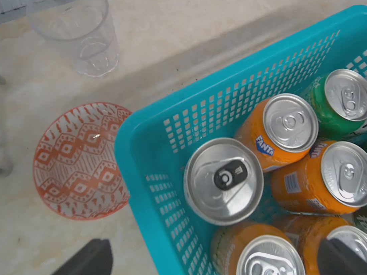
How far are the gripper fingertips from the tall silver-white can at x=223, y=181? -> 6.2 centimeters
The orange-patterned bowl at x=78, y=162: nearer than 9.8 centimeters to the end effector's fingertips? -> No
